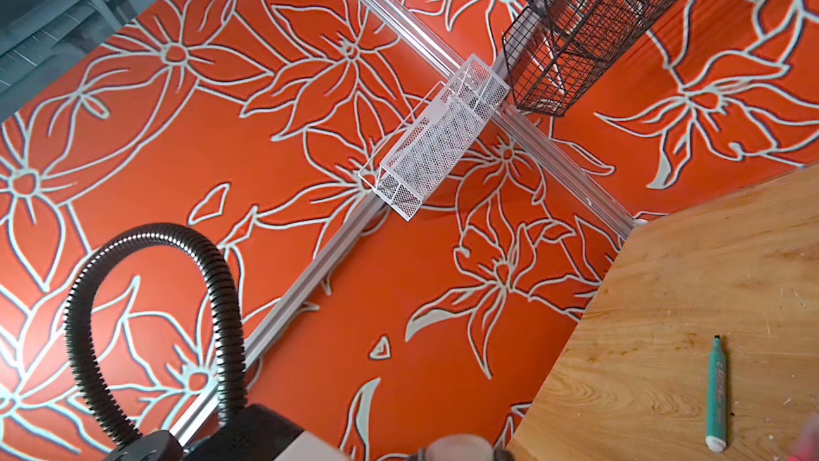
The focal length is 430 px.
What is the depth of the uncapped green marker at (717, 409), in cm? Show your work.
Real size ≈ 11.6 cm
Edges: (716, 452), (720, 337)
Size in the image = √((720 - 716)² + (452 - 337)²) = 115 px
Distance = focal length · real size / size in the image = 430 · 11.6 / 115 = 43.4 cm
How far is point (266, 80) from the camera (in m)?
0.78
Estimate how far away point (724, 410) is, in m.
0.39
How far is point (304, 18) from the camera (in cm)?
82.3
